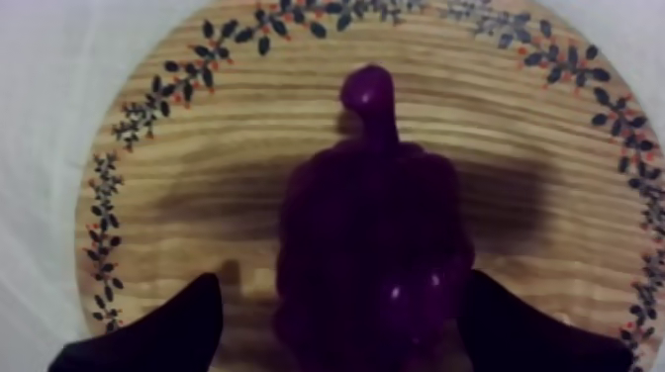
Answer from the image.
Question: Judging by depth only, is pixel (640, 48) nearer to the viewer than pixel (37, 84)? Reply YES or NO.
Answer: YES

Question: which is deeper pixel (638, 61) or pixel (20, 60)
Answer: I think pixel (20, 60).

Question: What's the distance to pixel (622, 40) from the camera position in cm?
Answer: Somewhere near 12.2 cm.

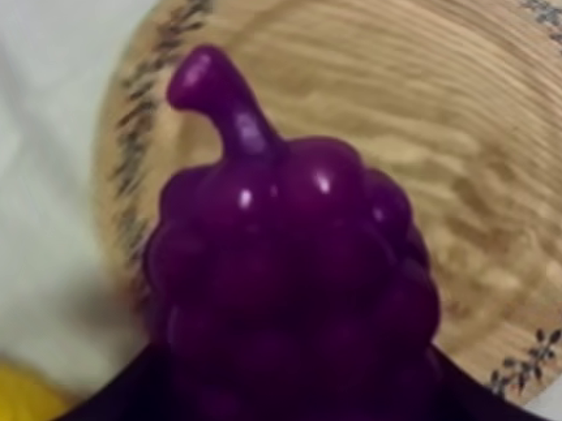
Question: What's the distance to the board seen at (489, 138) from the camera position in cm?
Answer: Somewhere near 25.7 cm.

